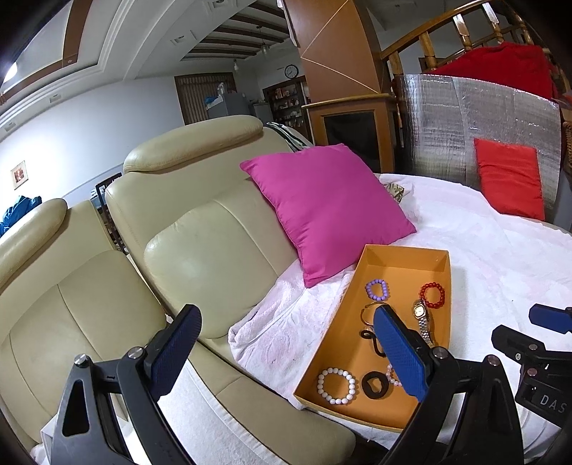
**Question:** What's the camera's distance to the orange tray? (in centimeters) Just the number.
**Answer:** 44.7

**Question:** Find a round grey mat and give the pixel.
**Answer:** no round grey mat visible

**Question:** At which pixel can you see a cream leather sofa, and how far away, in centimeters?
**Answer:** (200, 243), 48.5 cm

